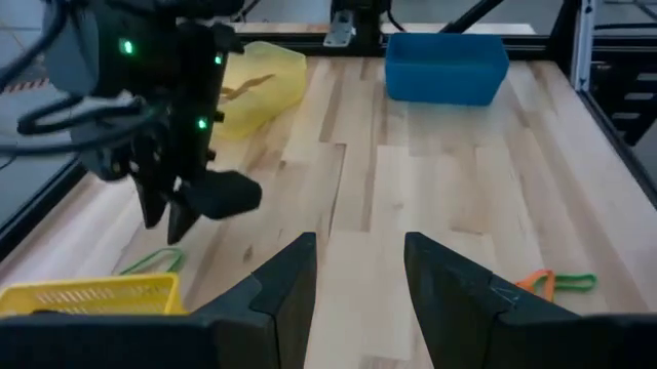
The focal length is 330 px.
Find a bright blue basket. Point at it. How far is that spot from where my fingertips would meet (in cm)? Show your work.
Where the fingertips would meet: at (362, 245), depth ≈ 11.0 cm
Bright blue basket: at (446, 67), depth ≈ 50.0 cm
Ahead = object depth - fingertip depth = 50.0 - 11.0 = 39.0 cm
Right of the fingertips ≈ 16.3 cm
Down from the fingertips ≈ -20.1 cm
Total distance = sqrt(ahead^2 + right^2 + down^2) = sqrt(39.0^2 + 16.3^2 + (-20.1)^2) = 46.8 cm
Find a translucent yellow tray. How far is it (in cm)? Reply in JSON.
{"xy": [263, 87], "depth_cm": 49.9}
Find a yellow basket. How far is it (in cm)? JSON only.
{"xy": [140, 293], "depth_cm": 28.9}
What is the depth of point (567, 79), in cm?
57.8
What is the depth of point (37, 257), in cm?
37.1
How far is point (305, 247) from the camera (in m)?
0.092
